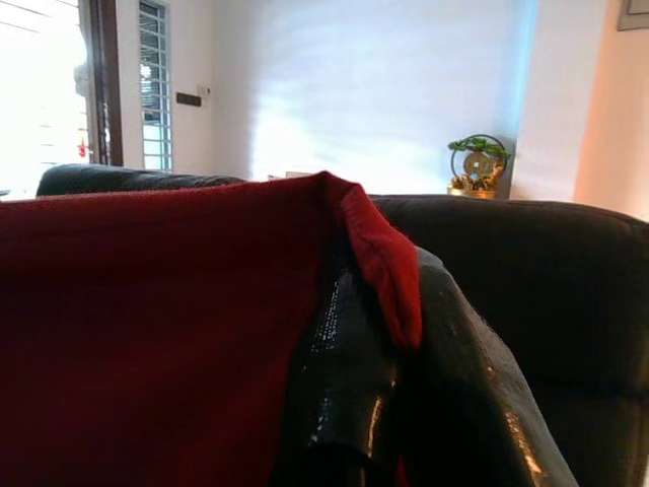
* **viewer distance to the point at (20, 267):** 9.6 centimeters
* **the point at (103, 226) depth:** 8.2 centimeters
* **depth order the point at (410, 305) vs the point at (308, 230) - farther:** the point at (308, 230)
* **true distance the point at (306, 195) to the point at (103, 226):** 4.1 centimeters
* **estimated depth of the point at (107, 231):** 8.3 centimeters
